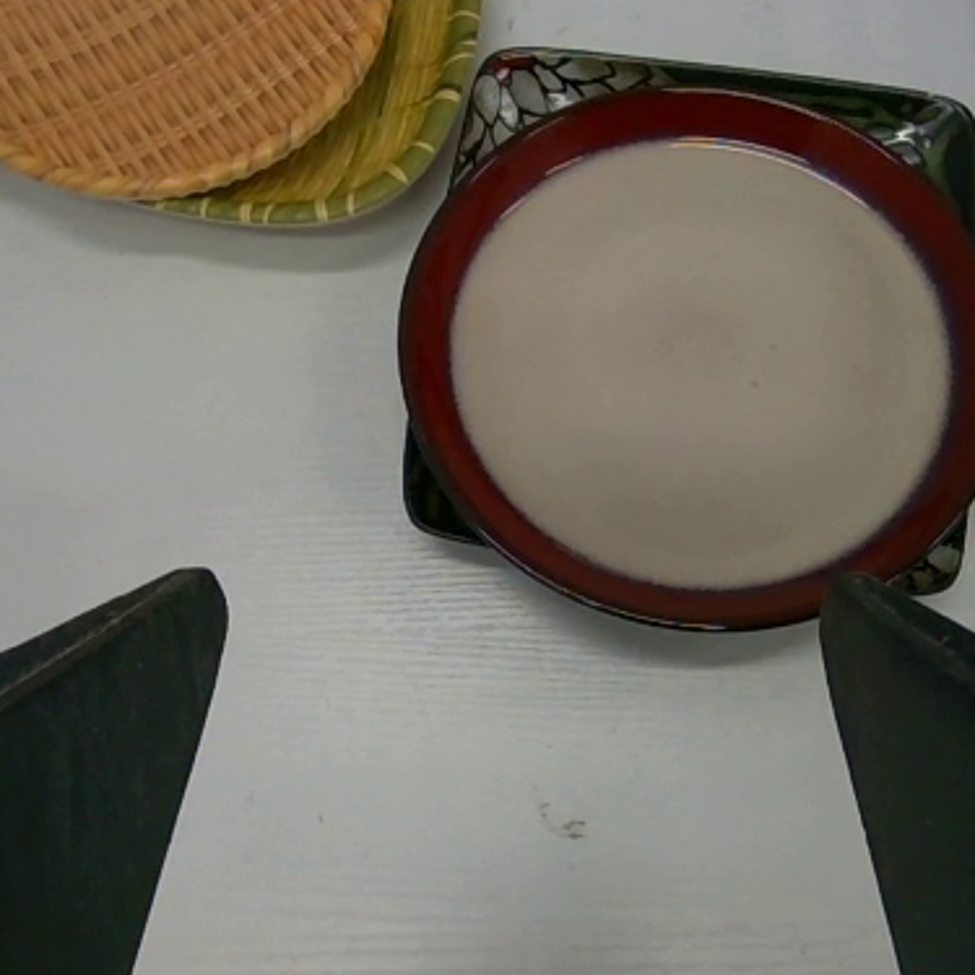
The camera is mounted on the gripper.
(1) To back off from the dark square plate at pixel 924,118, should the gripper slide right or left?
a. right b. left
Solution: b
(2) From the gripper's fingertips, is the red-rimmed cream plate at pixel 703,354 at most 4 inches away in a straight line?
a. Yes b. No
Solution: b
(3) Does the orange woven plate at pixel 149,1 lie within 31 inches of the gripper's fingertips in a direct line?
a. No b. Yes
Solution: b
